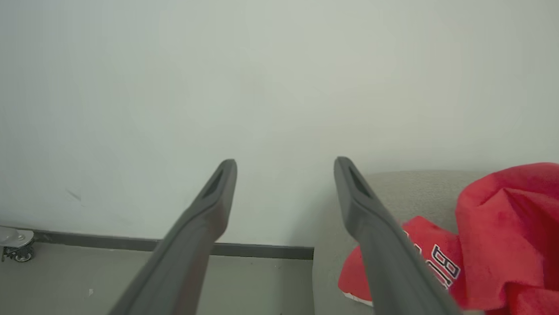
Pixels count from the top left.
The picture puts the spot at pixel (x=100, y=162) at a depth of 45.6cm.
The range from the camera to the spot at pixel (x=131, y=175) is 47.2cm.
The spot at pixel (x=289, y=114) lies at roughly 38.4cm from the camera.
